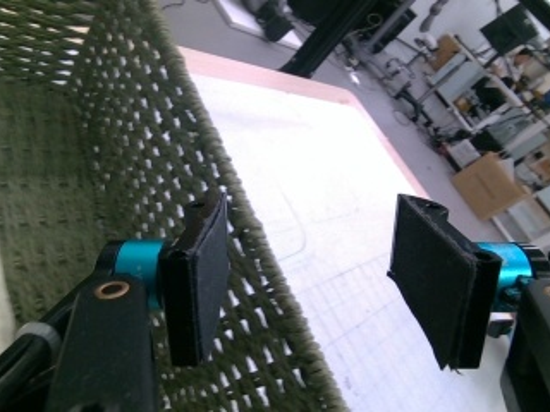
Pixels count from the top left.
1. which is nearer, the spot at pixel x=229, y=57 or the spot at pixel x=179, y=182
spot at pixel x=179, y=182
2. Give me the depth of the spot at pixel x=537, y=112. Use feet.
11.7
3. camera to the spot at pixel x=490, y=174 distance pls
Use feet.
9.6
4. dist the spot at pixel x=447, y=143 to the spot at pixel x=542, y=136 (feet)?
2.8
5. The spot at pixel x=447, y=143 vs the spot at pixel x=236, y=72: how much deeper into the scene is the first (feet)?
9.8
